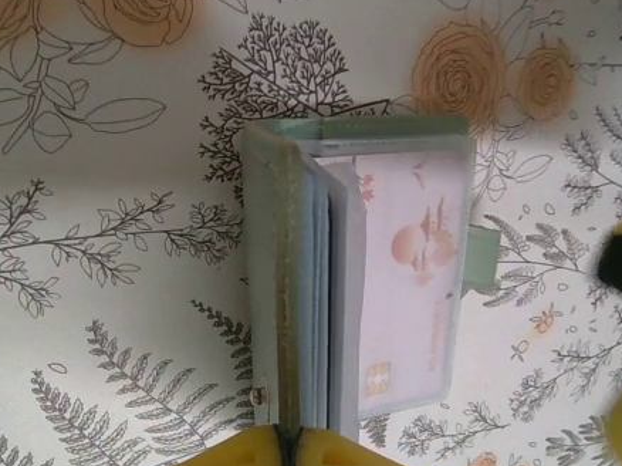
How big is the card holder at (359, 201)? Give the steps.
Actual size ≈ 9.9 cm
Edges: (364, 118), (382, 413)
Size in pixels = √((382 − 364)² + (413 − 118)²) = 296 px
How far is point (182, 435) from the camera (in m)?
0.171
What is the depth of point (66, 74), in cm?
13.4
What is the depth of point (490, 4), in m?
0.183
